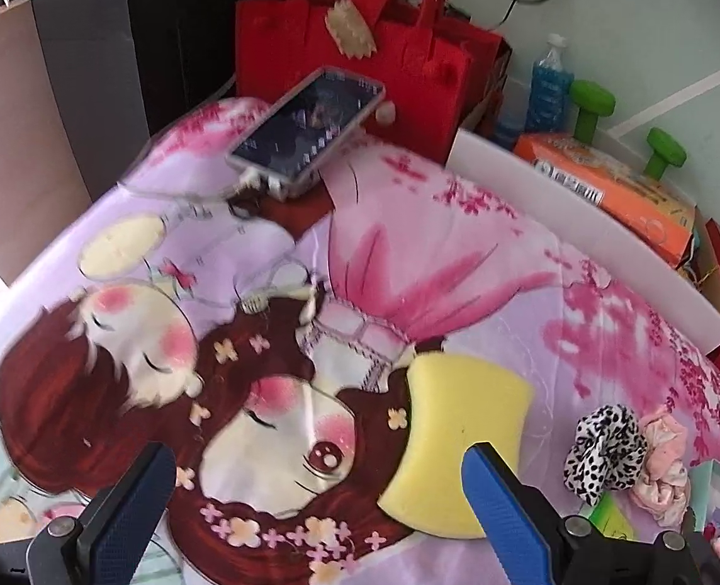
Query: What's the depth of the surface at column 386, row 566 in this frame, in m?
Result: The distance from the camera to the surface at column 386, row 566 is 0.16 m.
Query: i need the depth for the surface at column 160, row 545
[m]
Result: From the viewpoint of this photo, the surface at column 160, row 545 is 0.15 m away.
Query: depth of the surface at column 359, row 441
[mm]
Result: From the lens, the surface at column 359, row 441 is about 204 mm away.
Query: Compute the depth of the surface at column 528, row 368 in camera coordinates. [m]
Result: The surface at column 528, row 368 appears at a camera distance of 0.25 m.
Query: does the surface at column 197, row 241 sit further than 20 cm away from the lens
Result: yep
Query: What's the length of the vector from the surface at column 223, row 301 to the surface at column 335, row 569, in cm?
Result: The straight-line distance between the surface at column 223, row 301 and the surface at column 335, row 569 is 17 cm.
